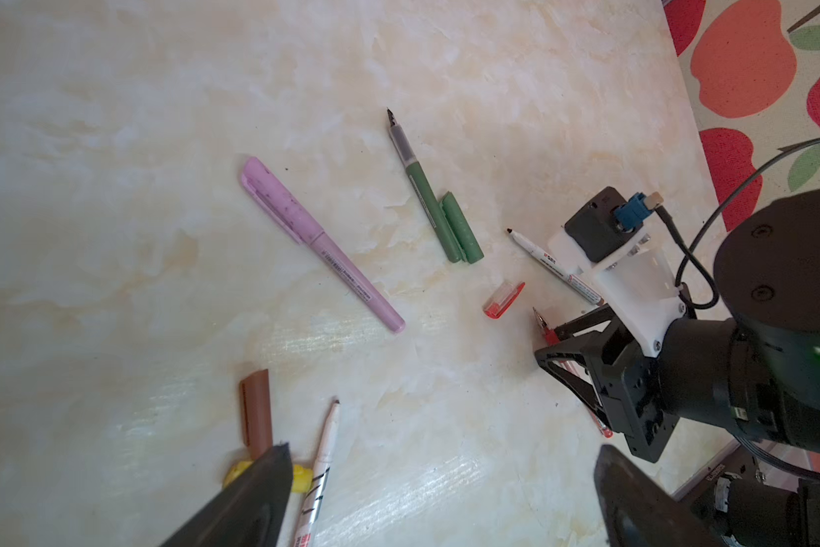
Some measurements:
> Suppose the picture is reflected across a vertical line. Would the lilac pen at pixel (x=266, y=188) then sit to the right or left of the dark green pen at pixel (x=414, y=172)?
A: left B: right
B
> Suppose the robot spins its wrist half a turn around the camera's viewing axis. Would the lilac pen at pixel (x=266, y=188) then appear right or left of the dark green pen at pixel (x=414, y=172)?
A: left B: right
B
